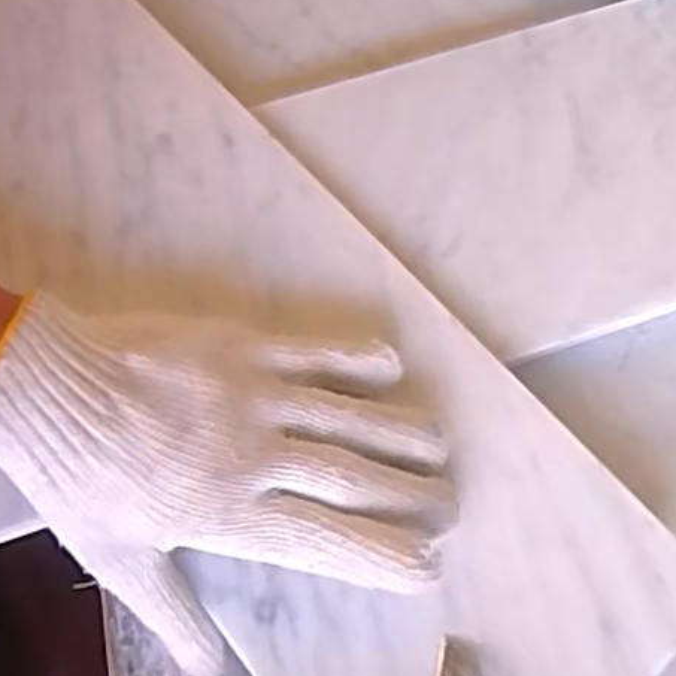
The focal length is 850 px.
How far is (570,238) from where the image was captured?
41.1 centimetres

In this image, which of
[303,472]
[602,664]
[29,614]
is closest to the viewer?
[303,472]

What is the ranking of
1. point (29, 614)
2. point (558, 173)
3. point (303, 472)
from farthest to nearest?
point (29, 614) → point (558, 173) → point (303, 472)

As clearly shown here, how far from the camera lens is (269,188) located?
0.387 m

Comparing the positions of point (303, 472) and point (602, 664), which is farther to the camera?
point (602, 664)

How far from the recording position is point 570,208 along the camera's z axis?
41.5 centimetres

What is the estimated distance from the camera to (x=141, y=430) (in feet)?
1.006

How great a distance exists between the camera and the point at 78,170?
14.94 inches

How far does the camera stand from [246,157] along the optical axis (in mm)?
388

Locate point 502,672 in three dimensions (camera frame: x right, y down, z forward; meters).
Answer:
(0.052, 0.110, 0.347)

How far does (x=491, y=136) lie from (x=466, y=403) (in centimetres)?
13.2

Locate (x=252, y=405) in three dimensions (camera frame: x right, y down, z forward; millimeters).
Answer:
(-33, 23, 324)

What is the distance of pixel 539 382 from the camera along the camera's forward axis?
398 mm

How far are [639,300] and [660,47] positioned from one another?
0.140 metres

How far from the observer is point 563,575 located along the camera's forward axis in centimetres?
36.2

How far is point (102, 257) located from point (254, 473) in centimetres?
12.0

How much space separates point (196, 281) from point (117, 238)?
42 millimetres

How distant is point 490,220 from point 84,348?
196 millimetres

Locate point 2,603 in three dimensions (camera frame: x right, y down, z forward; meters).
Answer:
(-0.211, 0.162, 0.549)

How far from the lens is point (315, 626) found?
34.2 cm

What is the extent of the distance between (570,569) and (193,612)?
0.140 metres

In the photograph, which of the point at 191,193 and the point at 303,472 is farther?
the point at 191,193

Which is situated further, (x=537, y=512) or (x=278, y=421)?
(x=537, y=512)
